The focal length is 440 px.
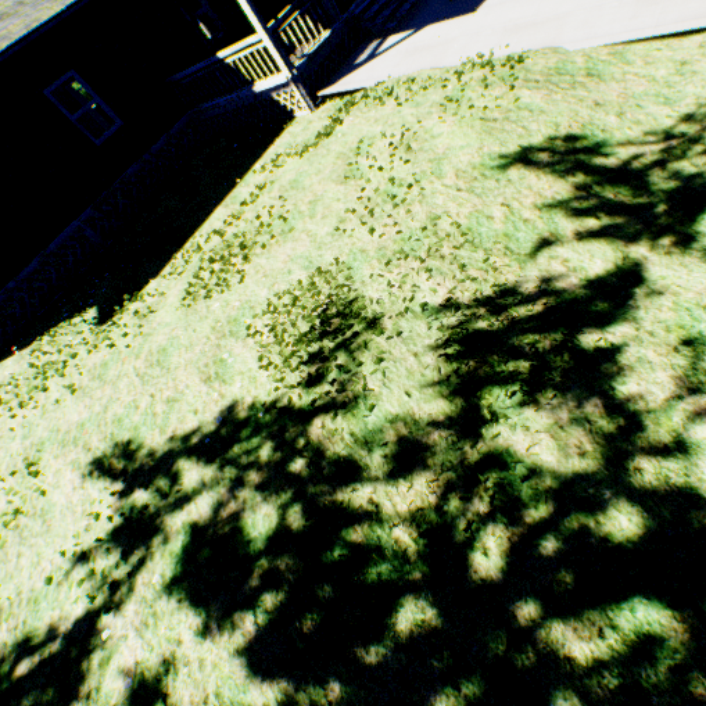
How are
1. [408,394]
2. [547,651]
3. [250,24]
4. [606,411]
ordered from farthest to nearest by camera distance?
1. [250,24]
2. [408,394]
3. [606,411]
4. [547,651]

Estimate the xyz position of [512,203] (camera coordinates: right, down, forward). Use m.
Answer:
(2.10, -1.98, 5.56)

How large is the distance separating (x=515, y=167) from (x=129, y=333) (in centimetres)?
709

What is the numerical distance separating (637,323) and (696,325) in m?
0.50

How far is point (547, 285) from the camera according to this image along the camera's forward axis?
192 inches

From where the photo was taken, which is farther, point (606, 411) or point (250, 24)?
point (250, 24)

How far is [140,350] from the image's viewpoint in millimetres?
7775

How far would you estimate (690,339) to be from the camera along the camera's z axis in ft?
13.0

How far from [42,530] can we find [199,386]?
2.62 metres

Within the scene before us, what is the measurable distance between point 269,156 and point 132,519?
8.84 m

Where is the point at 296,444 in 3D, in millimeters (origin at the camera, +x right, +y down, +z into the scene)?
(-609, 990, 5051)

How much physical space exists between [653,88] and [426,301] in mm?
4981

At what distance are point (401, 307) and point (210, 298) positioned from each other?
3.69 m

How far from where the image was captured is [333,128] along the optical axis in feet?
30.3

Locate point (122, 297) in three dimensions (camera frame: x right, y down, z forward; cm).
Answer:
(-503, -126, 1015)

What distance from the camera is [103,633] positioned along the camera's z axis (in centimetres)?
485

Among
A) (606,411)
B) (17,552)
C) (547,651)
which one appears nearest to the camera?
(547,651)

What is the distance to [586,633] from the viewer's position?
326 centimetres

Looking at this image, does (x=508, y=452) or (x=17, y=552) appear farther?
(x=17, y=552)

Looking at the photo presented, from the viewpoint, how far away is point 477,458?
4.34m

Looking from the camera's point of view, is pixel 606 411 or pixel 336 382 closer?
pixel 606 411

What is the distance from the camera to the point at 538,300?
4817 millimetres

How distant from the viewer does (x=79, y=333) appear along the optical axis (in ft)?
31.7
